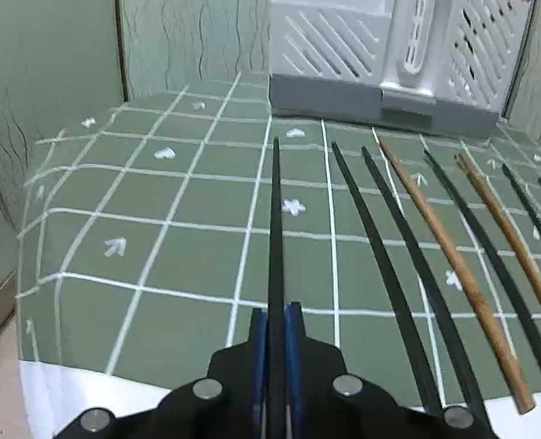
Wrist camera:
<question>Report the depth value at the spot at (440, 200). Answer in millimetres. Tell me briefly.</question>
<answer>About 239 mm from the camera.</answer>
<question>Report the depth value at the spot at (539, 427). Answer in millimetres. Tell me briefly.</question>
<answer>About 112 mm from the camera.</answer>
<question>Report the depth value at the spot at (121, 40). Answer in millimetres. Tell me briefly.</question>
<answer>About 758 mm from the camera.</answer>
